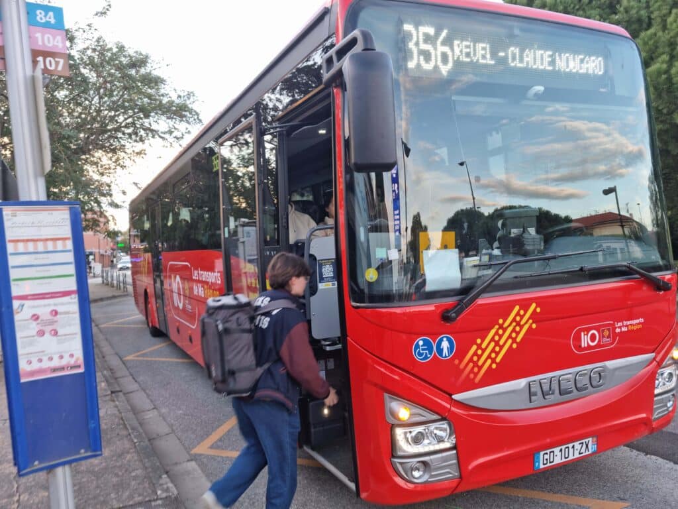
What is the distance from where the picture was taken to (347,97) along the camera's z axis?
8.93 ft

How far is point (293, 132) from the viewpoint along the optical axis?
4164mm

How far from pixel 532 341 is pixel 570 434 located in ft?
1.98

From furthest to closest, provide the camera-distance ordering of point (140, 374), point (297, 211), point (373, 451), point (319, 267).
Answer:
point (140, 374)
point (297, 211)
point (319, 267)
point (373, 451)

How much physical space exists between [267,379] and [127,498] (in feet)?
5.84

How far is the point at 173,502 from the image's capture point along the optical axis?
3697 millimetres

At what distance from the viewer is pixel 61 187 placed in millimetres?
13633

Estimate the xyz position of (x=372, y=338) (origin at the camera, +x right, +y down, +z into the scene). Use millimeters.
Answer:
(181, 455, 2883)

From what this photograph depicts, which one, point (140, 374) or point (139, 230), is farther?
point (139, 230)

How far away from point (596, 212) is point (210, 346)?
2438mm

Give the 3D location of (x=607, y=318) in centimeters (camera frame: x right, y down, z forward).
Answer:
(163, 39, 323)

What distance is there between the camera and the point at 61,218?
9.46 ft

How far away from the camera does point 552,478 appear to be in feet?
12.7

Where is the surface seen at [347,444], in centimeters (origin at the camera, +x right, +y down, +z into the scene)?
(6, 133, 371)

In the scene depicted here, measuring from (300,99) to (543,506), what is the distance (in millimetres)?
3187

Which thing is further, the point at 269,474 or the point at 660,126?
the point at 660,126

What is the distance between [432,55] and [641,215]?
1.72 meters

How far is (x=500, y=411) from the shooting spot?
2971 millimetres

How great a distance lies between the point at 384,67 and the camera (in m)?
2.62

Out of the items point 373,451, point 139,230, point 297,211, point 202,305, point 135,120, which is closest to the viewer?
point 373,451

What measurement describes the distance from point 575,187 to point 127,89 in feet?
54.3

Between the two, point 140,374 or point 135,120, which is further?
point 135,120

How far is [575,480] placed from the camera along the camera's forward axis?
12.5 ft
